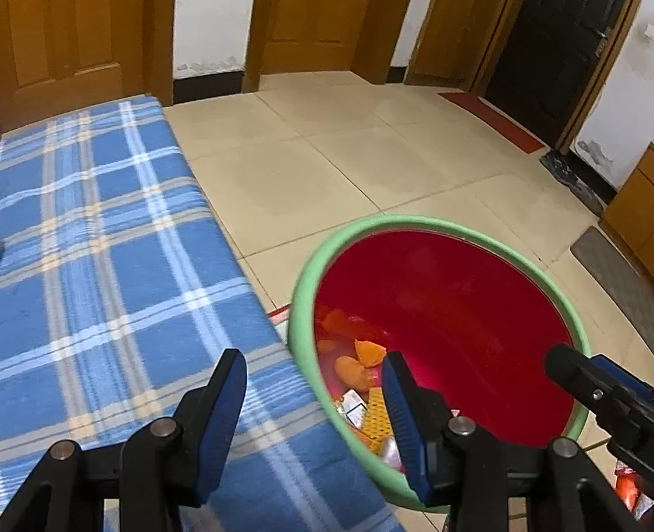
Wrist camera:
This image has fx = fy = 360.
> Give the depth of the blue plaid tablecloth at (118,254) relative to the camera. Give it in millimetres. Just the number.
197
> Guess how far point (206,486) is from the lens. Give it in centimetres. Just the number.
6.5
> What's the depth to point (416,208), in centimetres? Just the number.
122.7
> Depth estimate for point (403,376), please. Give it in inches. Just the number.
3.9
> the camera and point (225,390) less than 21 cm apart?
Yes.
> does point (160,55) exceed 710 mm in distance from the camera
Yes.
